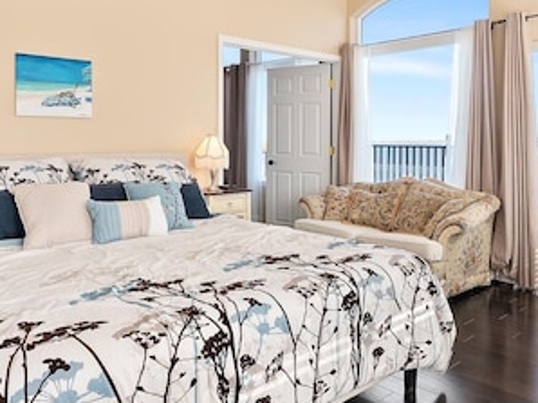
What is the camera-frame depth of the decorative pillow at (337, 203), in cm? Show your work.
Edges: (337, 185), (337, 221)
Real span across the line of sight ≈ 34.2 cm
Span in pixels = 221 - 185 = 36 px
Focal length ≈ 530 px
Depth = focal length × real span / span in pixels = 530 × 34.2 / 36 = 503.5 cm
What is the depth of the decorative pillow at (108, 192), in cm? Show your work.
Edges: (89, 191), (125, 190)
Real span across the line of sight ≈ 22.5 cm
Span in pixels = √((125 - 89)² + (191 - 190)²) = 36 px
Depth = focal length × real span / span in pixels = 530 × 22.5 / 36 = 331.2 cm
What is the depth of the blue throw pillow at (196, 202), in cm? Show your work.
Edges: (187, 182), (200, 219)
Real span across the line of sight ≈ 27.4 cm
Span in pixels = √((200 - 187)² + (219 - 182)²) = 39 px
Depth = focal length × real span / span in pixels = 530 × 27.4 / 39 = 372.4 cm
